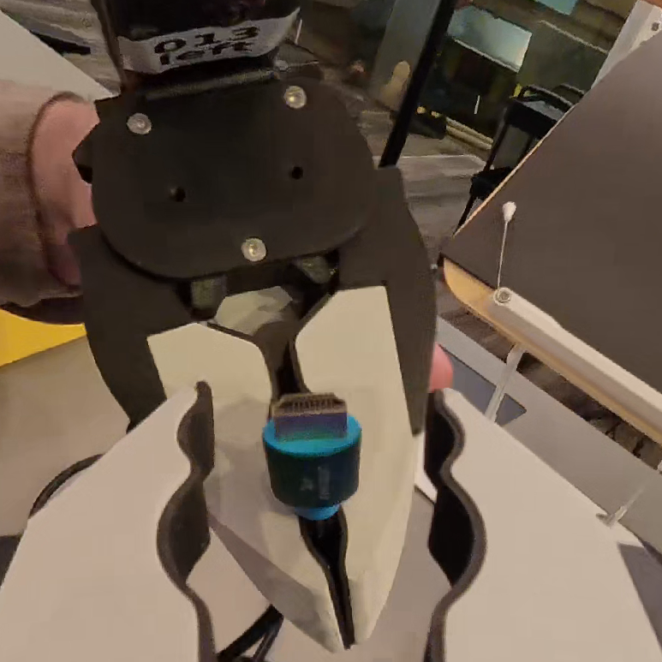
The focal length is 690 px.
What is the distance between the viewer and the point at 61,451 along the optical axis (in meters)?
0.501

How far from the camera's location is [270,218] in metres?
0.184

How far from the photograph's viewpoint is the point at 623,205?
0.581 meters

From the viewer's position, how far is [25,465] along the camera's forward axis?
477 mm

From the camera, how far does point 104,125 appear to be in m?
0.185

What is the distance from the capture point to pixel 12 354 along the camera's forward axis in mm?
557

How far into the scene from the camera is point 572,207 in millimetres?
588

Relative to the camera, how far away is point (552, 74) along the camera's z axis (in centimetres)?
444.5
